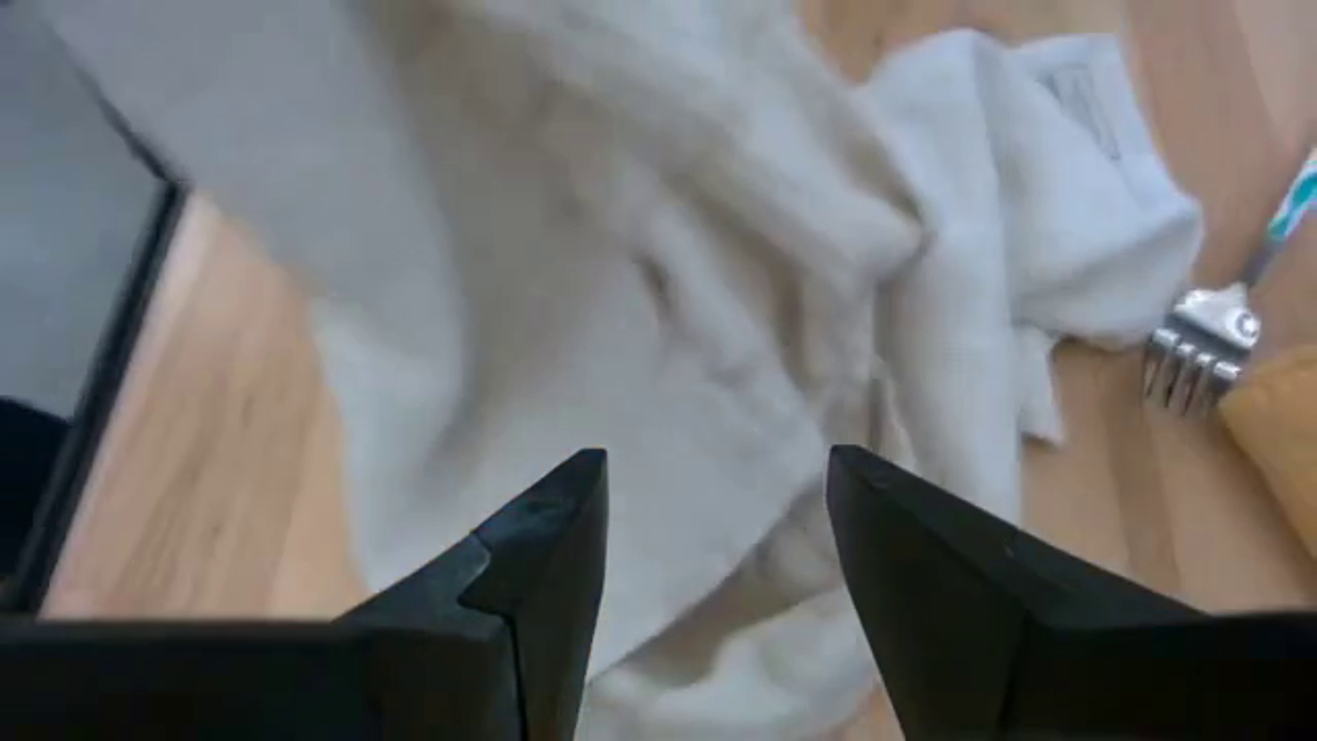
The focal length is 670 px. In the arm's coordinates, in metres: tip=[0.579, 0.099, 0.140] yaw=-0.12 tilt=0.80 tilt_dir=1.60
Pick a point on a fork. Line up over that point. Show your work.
Fork: pixel (1204, 338)
Going straight down, the gripper lands at: (746, 585)
Error right in the image: about 0.172 m
Error up in the image: about 0.083 m
Image right, in the arm's axes = (cos(yaw), sin(yaw)) = (cos(-0.12), sin(-0.12)) = (0.993, -0.120)
Image up, in the arm's axes = (-sin(yaw), cos(yaw)) = (0.120, 0.993)
Move = error right * image right + error up * image up = 0.172 * (0.993, -0.120) + 0.083 * (0.120, 0.993) = (0.181, 0.062) m
Goal = tip + move = (0.579, 0.099) + (0.181, 0.062) = (0.760, 0.161) m
Distance to move = sqrt(0.181^2 + 0.062^2) = 0.191 m
Lined up already (within 0.02 m)? 0.191 >= 0.02, so no
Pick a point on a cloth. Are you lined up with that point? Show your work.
Cloth: pixel (729, 278)
Going straight down, the gripper lands at: (746, 585)
Error right in the image: about 0.002 m
Error up in the image: about 0.069 m
Image right, in the arm's axes = (cos(yaw), sin(yaw)) = (cos(-0.12), sin(-0.12)) = (0.993, -0.120)
Image up, in the arm's axes = (-sin(yaw), cos(yaw)) = (0.120, 0.993)
Move = error right * image right + error up * image up = 0.002 * (0.993, -0.120) + 0.069 * (0.120, 0.993) = (0.010, 0.068) m
Goal = tip + move = (0.579, 0.099) + (0.010, 0.068) = (0.589, 0.167) m
Distance to move = sqrt(0.010^2 + 0.068^2) = 0.069 m
Lined up (within 0.02 m)? 0.069 >= 0.02, so no
